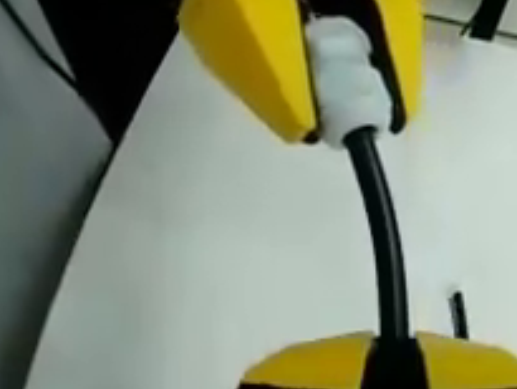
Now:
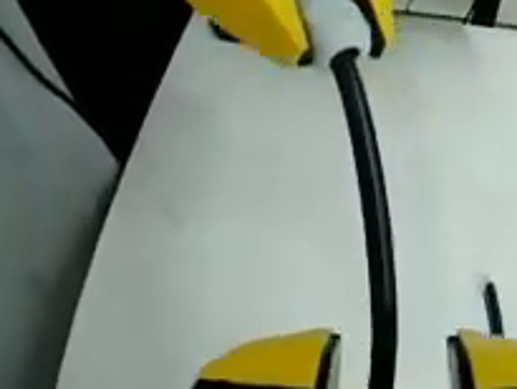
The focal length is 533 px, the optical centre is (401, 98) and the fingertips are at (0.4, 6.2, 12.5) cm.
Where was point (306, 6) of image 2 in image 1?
[319, 74]
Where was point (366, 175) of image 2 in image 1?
[380, 223]
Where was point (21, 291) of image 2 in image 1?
[5, 262]
